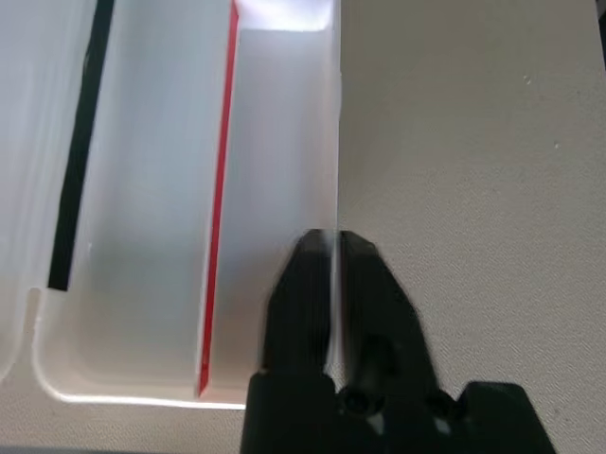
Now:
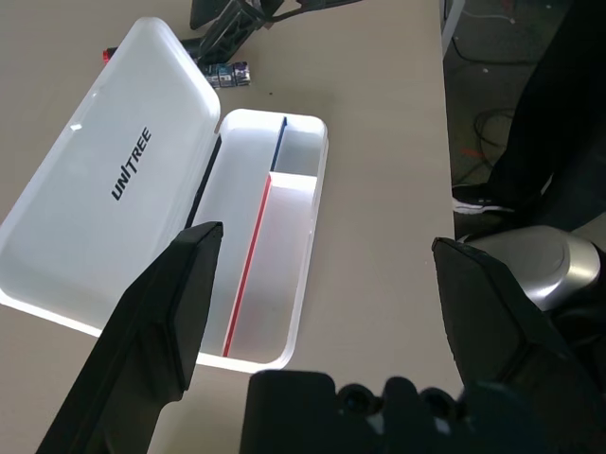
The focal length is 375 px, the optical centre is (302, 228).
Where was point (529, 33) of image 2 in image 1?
out of view
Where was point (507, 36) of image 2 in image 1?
out of view
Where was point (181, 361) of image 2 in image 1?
on the gripper
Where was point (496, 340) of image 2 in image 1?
on the gripper
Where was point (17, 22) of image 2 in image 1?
out of view
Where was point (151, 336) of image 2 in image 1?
on the gripper
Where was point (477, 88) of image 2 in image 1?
out of view
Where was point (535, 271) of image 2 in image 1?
out of view
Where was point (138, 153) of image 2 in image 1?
out of view
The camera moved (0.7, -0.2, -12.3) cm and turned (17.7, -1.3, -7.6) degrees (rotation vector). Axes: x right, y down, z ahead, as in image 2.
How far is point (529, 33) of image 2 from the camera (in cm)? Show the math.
Match in image 1: out of view, so can't triangulate
Depth by eye ~ 203.8 cm
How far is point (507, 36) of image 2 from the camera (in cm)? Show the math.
Match in image 1: out of view, so can't triangulate
Depth by eye ~ 203.5 cm
